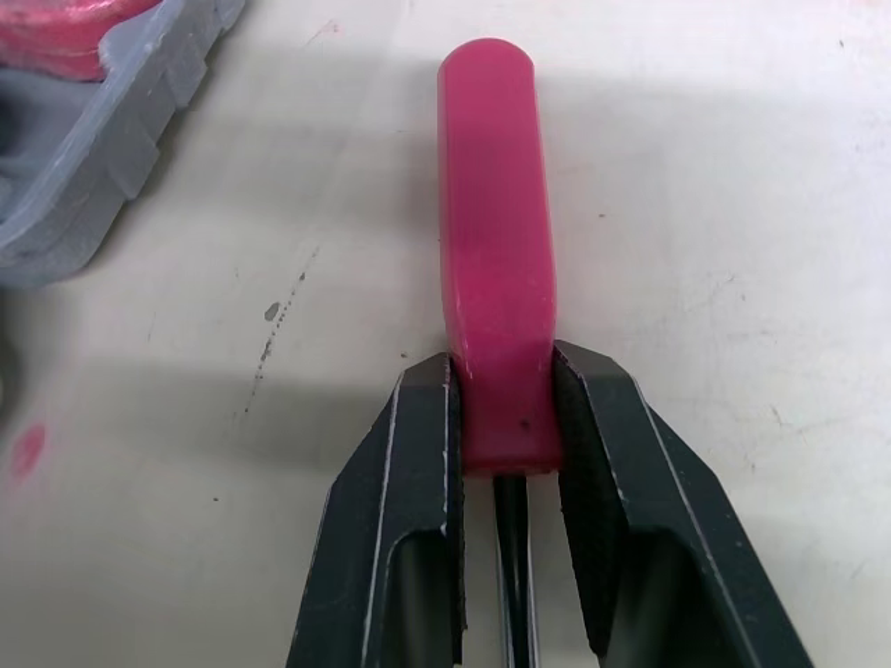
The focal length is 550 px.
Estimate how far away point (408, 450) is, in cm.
6.7
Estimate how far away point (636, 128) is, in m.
0.130
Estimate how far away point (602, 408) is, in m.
0.072
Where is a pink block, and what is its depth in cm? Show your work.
Position in the image: (499, 305)
Edge pixels: (441, 259), (552, 253)
Size in pixels = sqrt((552 - 441)**2 + (259 - 253)**2) = 111 px
True size ~ 1.9 cm
Depth = focal length * true size / size in pixels = 550 * 1.9 / 111 = 9.4 cm
